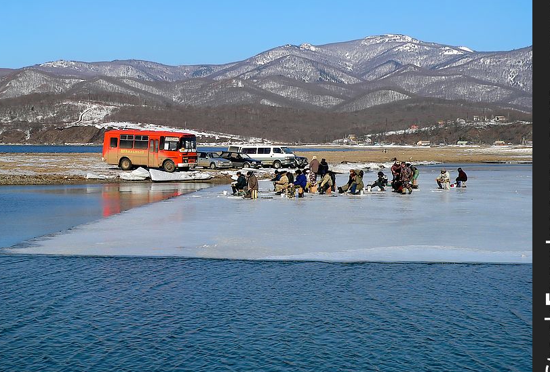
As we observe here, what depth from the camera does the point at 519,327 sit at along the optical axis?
32.0 feet

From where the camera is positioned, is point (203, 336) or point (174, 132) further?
point (174, 132)

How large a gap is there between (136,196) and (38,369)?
23468 mm

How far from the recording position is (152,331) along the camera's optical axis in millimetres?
9549

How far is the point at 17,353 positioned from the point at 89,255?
639 cm

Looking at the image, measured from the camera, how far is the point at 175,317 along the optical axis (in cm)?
1025

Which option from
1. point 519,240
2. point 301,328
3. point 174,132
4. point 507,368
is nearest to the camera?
point 507,368

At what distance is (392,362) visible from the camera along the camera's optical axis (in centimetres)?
843

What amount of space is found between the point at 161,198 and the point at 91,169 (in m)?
22.5

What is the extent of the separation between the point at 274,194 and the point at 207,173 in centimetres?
1507

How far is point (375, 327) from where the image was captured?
9802 mm

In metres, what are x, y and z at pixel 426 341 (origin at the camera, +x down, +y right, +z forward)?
(2.12, 2.06, 9.19)

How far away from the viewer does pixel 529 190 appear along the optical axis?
113 feet

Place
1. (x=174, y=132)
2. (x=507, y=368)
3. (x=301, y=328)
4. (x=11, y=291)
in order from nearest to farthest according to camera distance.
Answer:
(x=507, y=368)
(x=301, y=328)
(x=11, y=291)
(x=174, y=132)

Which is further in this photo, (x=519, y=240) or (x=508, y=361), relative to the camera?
(x=519, y=240)

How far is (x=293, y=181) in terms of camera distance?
3143 cm

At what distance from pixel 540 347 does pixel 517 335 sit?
211 cm

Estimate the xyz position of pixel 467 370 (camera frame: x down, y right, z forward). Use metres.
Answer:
(2.24, 2.33, 8.15)

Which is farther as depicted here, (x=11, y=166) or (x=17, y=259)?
(x=11, y=166)

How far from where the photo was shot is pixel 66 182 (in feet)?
132

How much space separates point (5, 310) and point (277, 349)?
4.55 metres

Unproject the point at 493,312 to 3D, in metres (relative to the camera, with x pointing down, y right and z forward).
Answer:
(1.99, 3.42, 10.56)

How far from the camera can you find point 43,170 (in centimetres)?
5006
